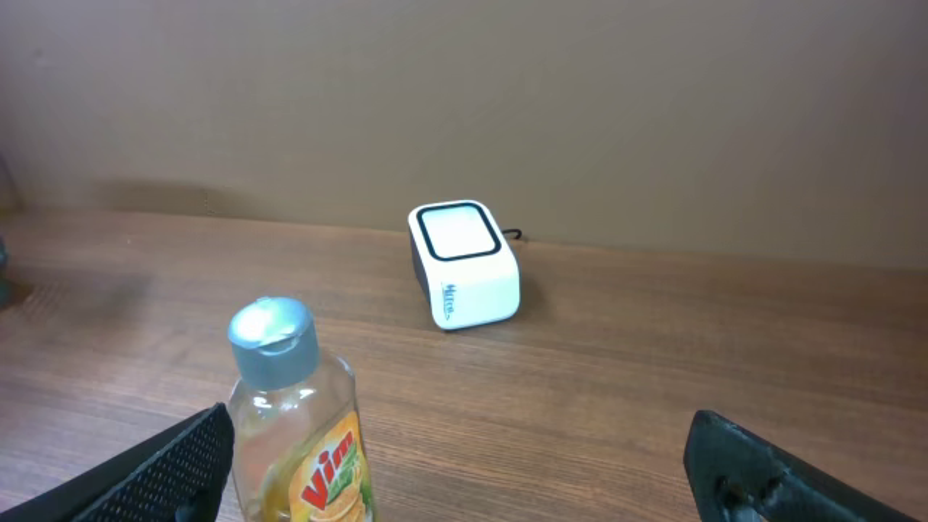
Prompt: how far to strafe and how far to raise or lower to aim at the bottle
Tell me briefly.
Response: 6.5 cm to the left and 8.8 cm down.

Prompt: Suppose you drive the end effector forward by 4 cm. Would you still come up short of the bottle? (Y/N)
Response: Y

